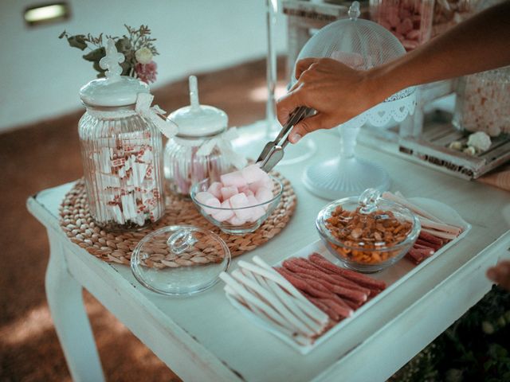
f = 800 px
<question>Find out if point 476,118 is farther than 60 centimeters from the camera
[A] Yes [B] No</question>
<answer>A</answer>
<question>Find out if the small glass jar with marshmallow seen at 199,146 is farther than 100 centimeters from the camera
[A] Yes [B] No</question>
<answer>A</answer>
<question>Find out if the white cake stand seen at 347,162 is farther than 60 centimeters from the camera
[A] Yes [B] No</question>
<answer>A</answer>
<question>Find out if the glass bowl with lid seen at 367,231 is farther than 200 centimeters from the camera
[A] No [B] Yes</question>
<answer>A</answer>
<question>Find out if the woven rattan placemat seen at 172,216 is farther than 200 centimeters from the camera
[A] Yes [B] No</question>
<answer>B</answer>
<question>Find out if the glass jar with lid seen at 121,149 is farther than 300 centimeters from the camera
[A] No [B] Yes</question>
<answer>A</answer>
